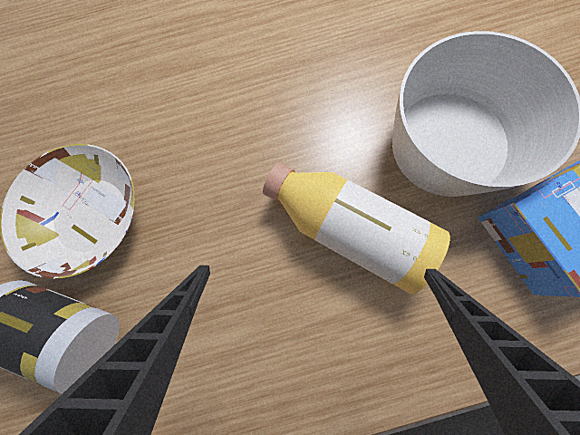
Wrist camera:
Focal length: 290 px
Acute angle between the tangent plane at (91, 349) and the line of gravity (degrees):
0°
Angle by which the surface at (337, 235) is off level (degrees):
45°
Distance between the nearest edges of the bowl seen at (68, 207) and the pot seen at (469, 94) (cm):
22.0 cm
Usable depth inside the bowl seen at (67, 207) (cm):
2.6 cm
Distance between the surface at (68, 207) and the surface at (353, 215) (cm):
26.3 cm
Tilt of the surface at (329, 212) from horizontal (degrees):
19°
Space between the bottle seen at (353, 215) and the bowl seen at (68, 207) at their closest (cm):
10.8 cm
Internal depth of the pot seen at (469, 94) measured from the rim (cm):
5.6 cm
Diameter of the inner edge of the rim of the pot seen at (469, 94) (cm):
12.0 cm
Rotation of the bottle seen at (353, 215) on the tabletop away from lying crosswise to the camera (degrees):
30°
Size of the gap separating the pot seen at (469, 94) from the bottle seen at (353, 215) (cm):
3.0 cm
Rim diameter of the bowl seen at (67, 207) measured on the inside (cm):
11.5 cm
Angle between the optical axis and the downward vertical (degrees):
13°
